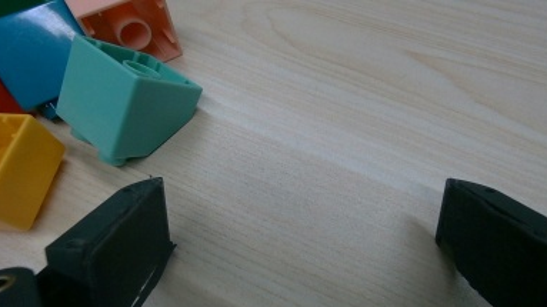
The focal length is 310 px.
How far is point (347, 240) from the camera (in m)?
0.100
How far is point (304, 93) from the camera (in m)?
0.130
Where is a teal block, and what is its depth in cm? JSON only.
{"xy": [127, 103], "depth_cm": 9.4}
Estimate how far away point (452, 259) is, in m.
0.098
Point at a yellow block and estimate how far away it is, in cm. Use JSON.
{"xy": [17, 150], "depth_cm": 9.1}
